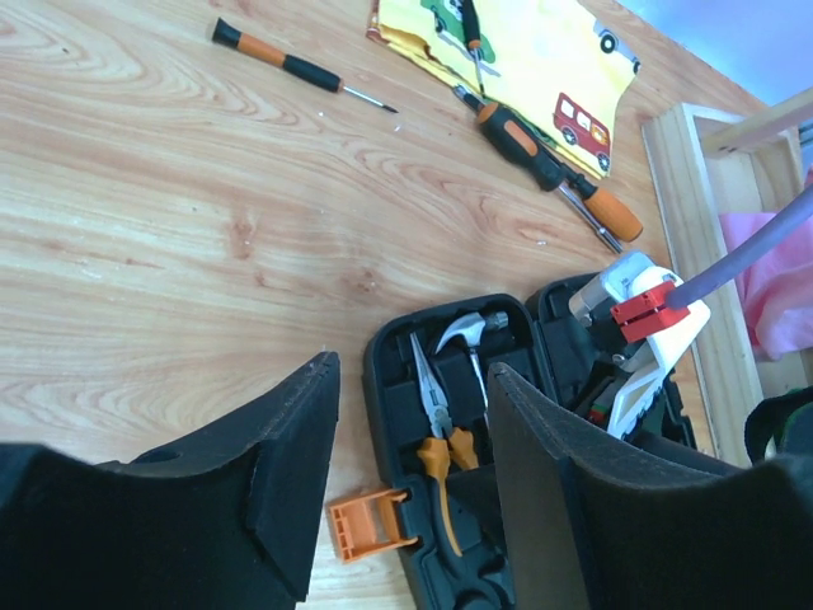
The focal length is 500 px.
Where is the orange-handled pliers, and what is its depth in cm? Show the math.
Position in the image: (450, 444)
Opposite edges: (418, 451), (470, 432)
Span in the image = √((470 - 418)² + (451 - 432)²) = 55 px
Physical span ≈ 3.9 cm
Depth = focal length × physical span / span in the image = 500 × 3.9 / 55 = 35.5 cm
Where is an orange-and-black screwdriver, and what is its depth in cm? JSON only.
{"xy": [226, 34], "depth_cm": 33.7}
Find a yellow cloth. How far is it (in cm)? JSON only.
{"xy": [560, 69], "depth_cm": 50.6}
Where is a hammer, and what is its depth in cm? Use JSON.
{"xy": [470, 327], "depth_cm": 36.7}
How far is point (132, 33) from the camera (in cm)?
31.7
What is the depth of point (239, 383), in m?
0.308
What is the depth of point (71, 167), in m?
0.287
